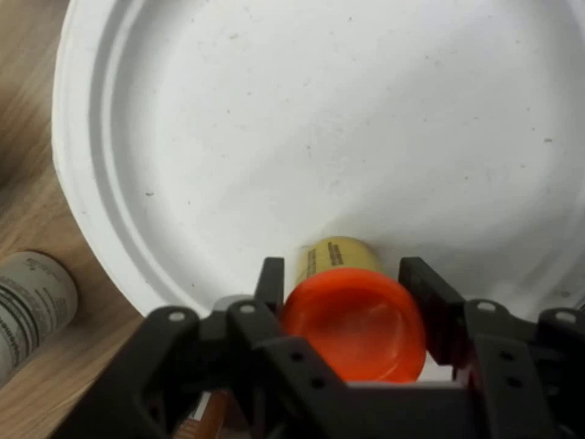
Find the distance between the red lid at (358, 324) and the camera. 14.7 cm
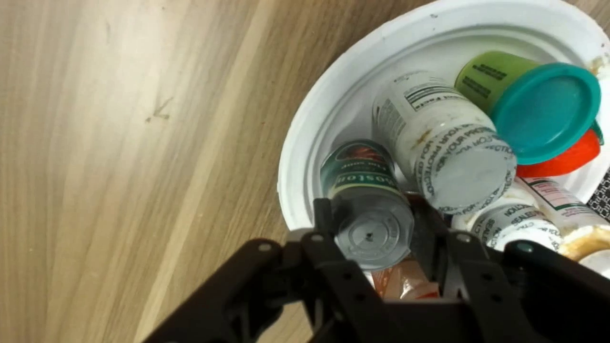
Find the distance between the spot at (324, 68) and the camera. 20.4 cm
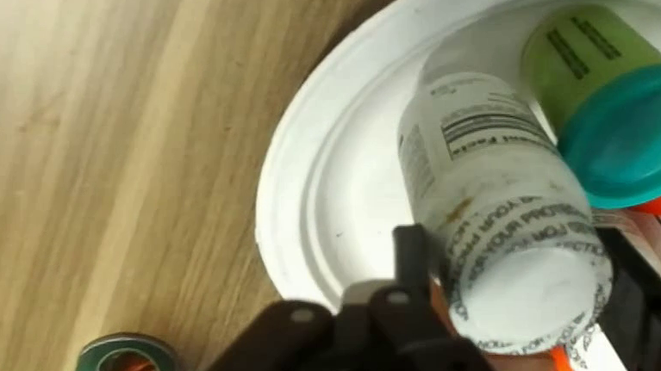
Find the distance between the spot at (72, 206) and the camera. 25.7 cm
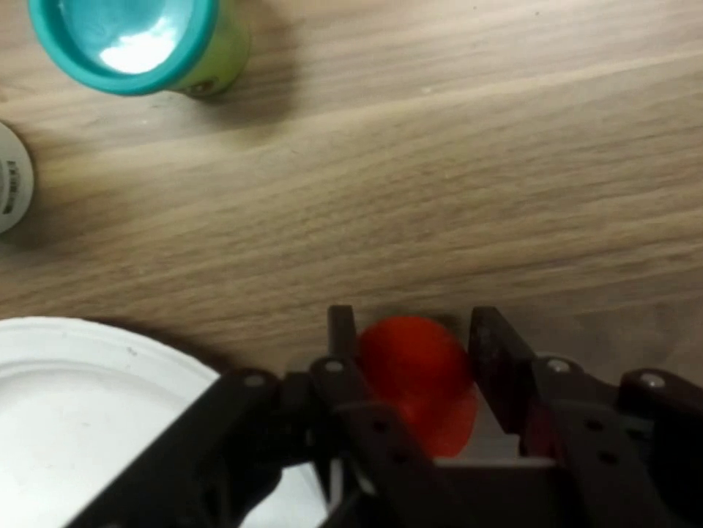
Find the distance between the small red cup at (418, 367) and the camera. 15.8 cm
